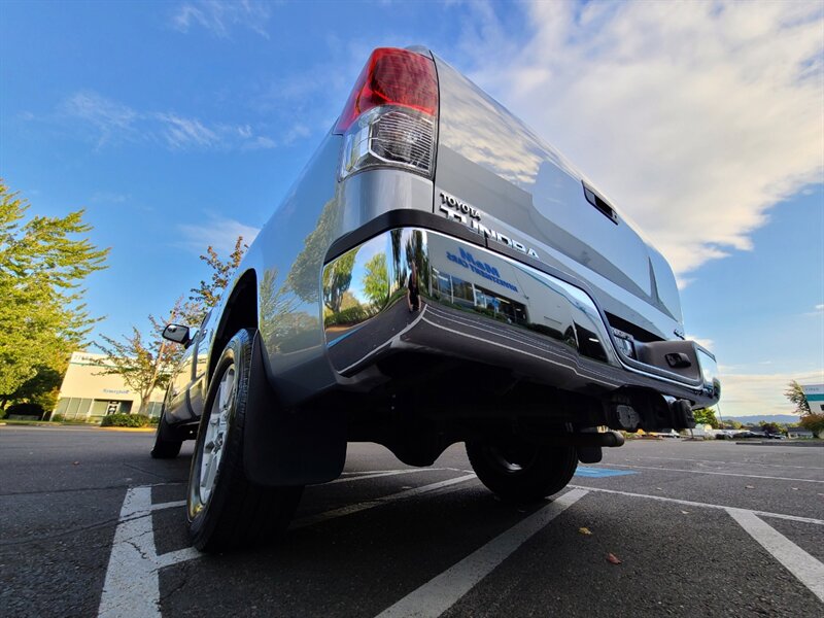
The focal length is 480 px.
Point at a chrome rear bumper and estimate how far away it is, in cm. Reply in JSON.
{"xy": [492, 320], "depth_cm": 156.5}
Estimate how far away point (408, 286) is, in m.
1.44
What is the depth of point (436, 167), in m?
1.72
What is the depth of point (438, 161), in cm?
173.4
